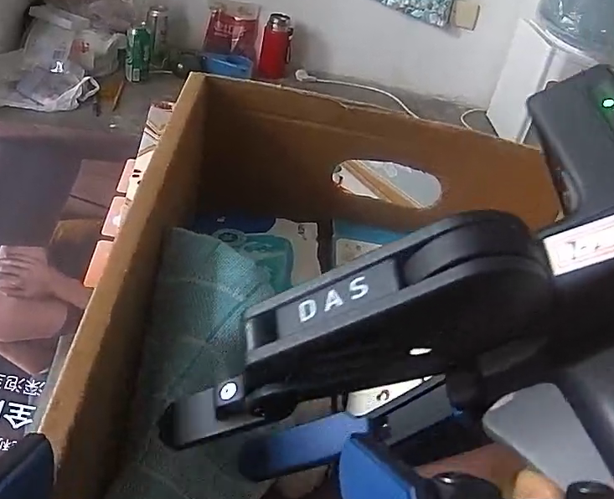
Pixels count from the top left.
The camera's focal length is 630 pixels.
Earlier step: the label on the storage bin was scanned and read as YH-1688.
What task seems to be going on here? The gripper seems to be picking up or placing a cloth in a box.
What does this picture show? A black and blue gripper reaches into an open box holding a folded cloth and some printed packages, with cluttered items along the wall behind.
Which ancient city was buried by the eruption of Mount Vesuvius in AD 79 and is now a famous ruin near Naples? Pompeii
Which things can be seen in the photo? Cardboard box, teal cloth, black gripper, green cans, red bottle, plastic bags
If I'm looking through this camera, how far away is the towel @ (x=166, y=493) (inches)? 9.3 inches
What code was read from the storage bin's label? The label's code was YH-1688.
